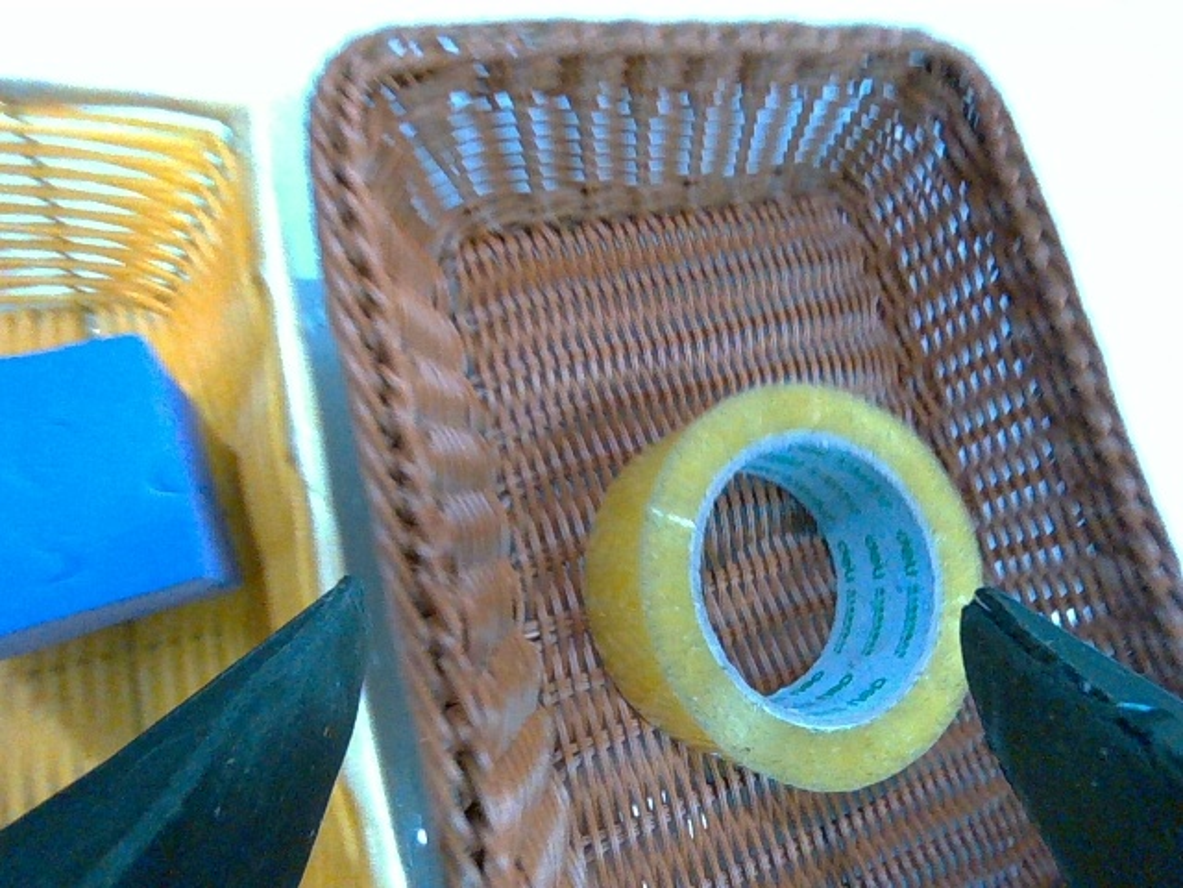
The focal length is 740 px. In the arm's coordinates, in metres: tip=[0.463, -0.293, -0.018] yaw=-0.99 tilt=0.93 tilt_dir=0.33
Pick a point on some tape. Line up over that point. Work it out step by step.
Tape: pixel (788, 592)
Going straight down, the gripper lands at: (500, 663)
Offset right in the image ≈ 0.107 m
Offset up in the image ≈ 0.032 m
Image right, in the arm's axes = (cos(yaw), sin(yaw)) = (cos(-0.99), sin(-0.99)) = (0.549, -0.836)
Image up, in the arm's axes = (-sin(yaw), cos(yaw)) = (0.836, 0.549)
Move = offset right * image right + offset up * image up = 0.107 * (0.549, -0.836) + 0.032 * (0.836, 0.549) = (0.085, -0.072) m
Target = tip + move = (0.463, -0.293) + (0.085, -0.072) = (0.548, -0.365) m
Distance to move = sqrt(0.085^2 + (-0.072)^2) = 0.111 m
Already lined up (within 0.02 m)? 0.111 >= 0.02, so no
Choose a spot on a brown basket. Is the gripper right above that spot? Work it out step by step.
Brown basket: pixel (479, 276)
Going straight down, the gripper lands at: (500, 663)
Offset right in the image ≈ -0.010 m
Offset up in the image ≈ 0.129 m
Image right, in the arm's axes = (cos(yaw), sin(yaw)) = (cos(-0.99), sin(-0.99)) = (0.549, -0.836)
Image up, in the arm's axes = (-sin(yaw), cos(yaw)) = (0.836, 0.549)
Move = offset right * image right + offset up * image up = -0.010 * (0.549, -0.836) + 0.129 * (0.836, 0.549) = (0.102, 0.079) m
Target = tip + move = (0.463, -0.293) + (0.102, 0.079) = (0.565, -0.214) m
Distance to move = sqrt(0.102^2 + 0.079^2) = 0.129 m
Lined up (within 0.02 m)? 0.129 >= 0.02, so no
